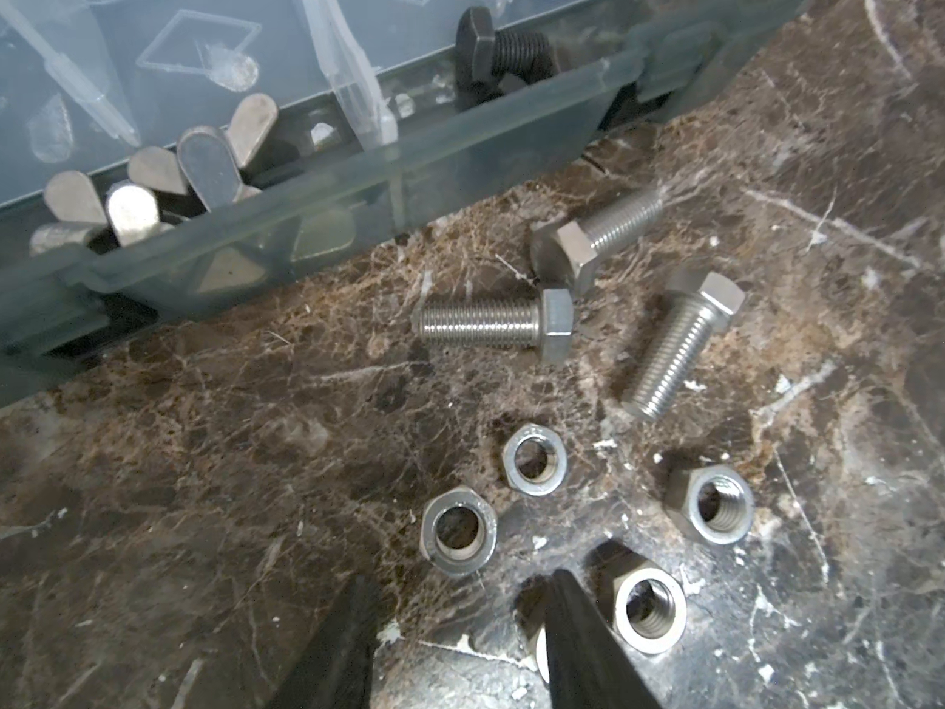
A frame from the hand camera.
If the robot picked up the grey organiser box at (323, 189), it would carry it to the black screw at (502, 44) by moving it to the right in the frame.
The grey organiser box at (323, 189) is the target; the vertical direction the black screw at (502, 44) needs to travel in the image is down.
